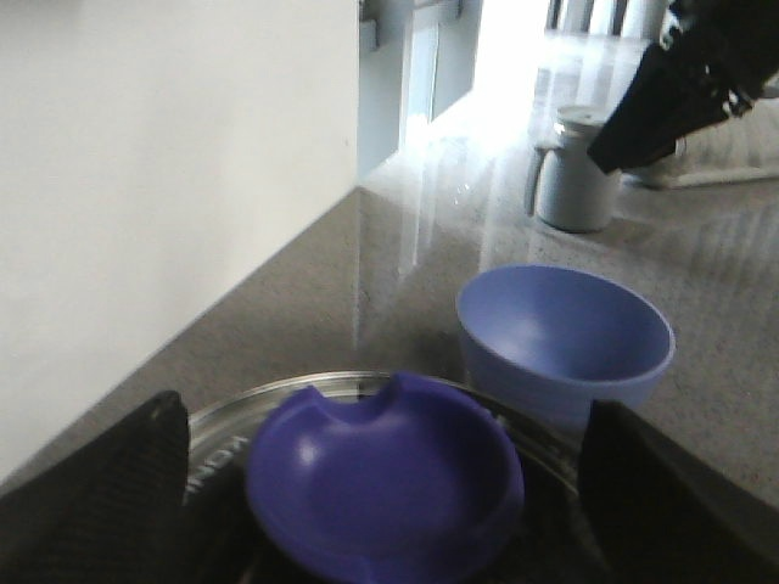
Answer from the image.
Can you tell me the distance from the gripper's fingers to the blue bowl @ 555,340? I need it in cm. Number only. 38.7
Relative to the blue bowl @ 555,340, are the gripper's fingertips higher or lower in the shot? lower
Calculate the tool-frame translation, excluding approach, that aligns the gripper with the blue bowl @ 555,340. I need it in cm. 13.7 to the right and 15.0 down
